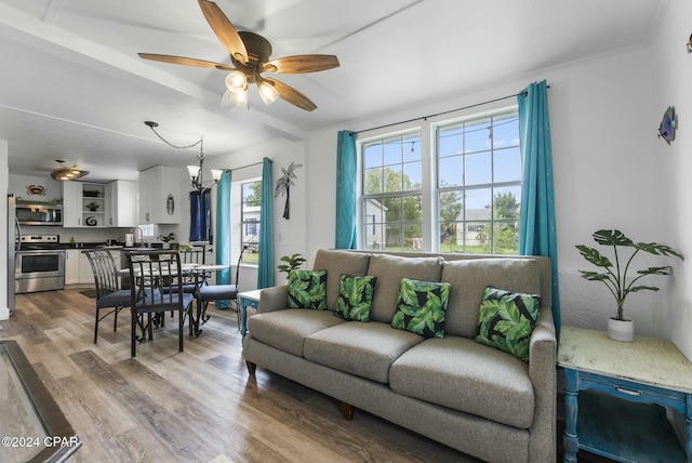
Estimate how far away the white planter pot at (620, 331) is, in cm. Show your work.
Edge pixels: (607, 329), (634, 329)
Physical size ≈ 16.5 cm
Size in the image = 634 − 607 = 27 px
Focal length ≈ 320 px
Distance from the camera = focal length × physical size / size in the image = 320 × 16.5 / 27 = 195.6 cm
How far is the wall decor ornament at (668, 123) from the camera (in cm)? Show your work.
Edge pixels: (674, 106), (665, 141)
Physical size ≈ 21.9 cm
Size in the image = √((674 − 665)² + (141 − 106)²) = 36 px
Distance from the camera = focal length × physical size / size in the image = 320 × 21.9 / 36 = 194.7 cm
